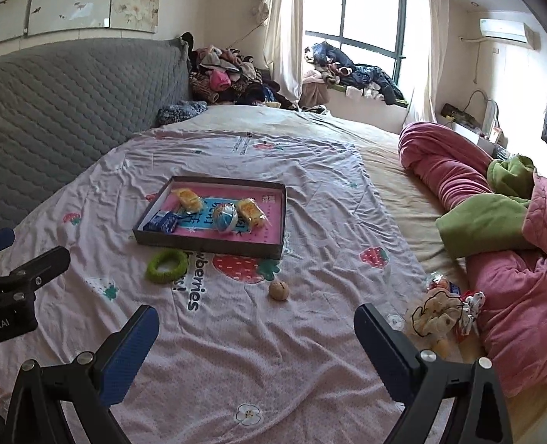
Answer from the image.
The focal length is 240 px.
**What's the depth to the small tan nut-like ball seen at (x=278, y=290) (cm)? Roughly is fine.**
About 35 cm from the camera.

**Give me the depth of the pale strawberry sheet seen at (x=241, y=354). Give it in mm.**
267 mm or so.

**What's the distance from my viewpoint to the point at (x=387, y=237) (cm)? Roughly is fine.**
About 51 cm.

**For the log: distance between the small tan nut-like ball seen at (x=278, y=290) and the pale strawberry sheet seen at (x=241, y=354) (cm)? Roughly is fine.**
Estimated: 11 cm.

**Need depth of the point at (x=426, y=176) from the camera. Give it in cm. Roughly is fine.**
Close to 75 cm.

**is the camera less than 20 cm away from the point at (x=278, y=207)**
No.

